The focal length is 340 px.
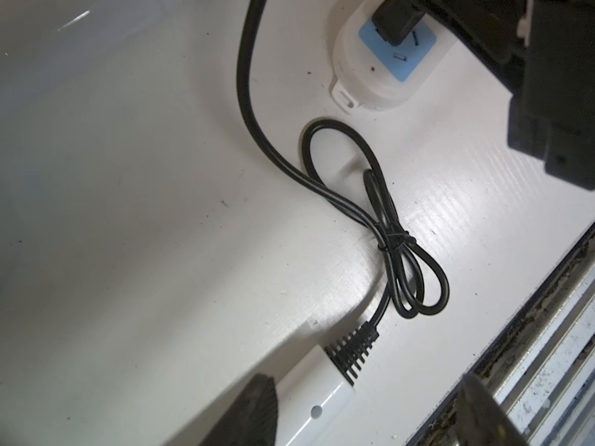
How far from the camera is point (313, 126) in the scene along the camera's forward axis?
19.2cm

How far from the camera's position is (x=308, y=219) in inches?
7.90

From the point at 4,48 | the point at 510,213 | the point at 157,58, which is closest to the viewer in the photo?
the point at 4,48

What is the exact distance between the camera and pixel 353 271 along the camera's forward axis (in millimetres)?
207

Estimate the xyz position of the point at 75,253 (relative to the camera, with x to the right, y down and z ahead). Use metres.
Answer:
(-0.103, 0.013, 0.191)

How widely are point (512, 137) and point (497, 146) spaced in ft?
0.444

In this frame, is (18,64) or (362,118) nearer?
(18,64)

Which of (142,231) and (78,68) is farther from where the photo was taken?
(142,231)

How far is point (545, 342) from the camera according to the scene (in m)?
0.226

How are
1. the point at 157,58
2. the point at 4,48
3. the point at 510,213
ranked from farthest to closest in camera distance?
the point at 510,213 → the point at 157,58 → the point at 4,48

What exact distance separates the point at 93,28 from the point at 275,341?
0.539 feet

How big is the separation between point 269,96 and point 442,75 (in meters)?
0.110

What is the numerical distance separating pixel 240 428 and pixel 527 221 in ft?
0.744

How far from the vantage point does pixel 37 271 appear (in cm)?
19.1

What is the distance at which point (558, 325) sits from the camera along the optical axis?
0.226 metres

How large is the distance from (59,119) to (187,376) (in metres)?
0.134

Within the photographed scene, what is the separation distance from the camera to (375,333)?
20.7 centimetres

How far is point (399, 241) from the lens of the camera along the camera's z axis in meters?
0.199

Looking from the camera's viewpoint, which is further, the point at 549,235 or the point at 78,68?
the point at 549,235

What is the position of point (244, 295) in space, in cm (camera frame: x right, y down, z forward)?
(-2.6, 3.6, 20.1)

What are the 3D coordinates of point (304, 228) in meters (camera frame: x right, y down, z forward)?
(0.006, 0.002, 0.201)

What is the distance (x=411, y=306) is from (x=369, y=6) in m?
0.162

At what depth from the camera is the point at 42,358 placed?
194mm
